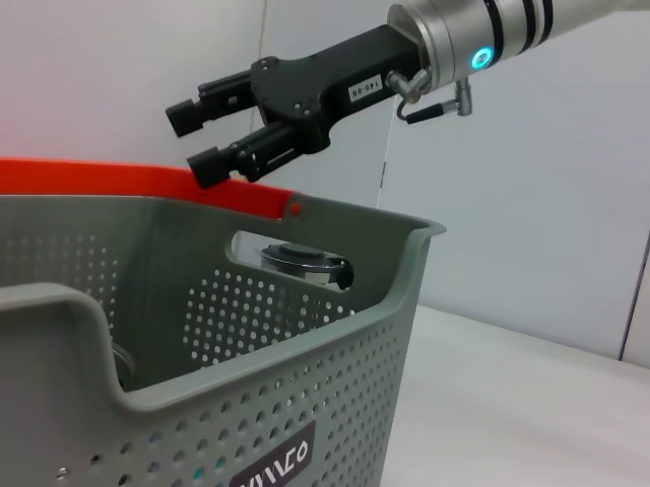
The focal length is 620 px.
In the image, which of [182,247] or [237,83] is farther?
[182,247]

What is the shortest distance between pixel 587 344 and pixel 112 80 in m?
0.674

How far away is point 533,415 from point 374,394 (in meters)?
0.321

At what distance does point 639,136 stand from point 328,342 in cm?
67.6

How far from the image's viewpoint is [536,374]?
704mm

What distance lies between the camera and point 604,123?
789 mm

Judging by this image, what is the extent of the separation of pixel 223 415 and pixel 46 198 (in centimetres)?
26.5

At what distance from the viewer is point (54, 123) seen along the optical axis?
0.449 metres

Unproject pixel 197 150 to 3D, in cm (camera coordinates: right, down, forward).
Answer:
(-11.2, -9.0, 57.4)

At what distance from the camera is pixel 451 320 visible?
0.881 m

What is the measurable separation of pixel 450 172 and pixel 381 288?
53.0 centimetres

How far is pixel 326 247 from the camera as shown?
435 mm

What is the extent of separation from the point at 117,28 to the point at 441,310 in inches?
24.69

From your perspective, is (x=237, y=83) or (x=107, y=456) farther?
(x=237, y=83)

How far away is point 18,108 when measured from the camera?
1.396 ft

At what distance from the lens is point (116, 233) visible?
0.463 meters

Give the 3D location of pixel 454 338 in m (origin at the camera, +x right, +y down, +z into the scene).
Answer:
(0.176, 0.118, 0.800)

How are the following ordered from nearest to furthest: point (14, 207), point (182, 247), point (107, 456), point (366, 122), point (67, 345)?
point (67, 345) → point (107, 456) → point (14, 207) → point (182, 247) → point (366, 122)

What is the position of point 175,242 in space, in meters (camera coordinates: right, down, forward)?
(-0.112, -0.003, 0.486)

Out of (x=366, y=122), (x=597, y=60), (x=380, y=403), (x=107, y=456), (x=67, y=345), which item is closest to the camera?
(x=67, y=345)

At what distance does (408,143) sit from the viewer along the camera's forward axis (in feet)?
3.060

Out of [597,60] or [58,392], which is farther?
[597,60]

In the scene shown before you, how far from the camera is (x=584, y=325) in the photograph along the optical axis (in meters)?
0.829
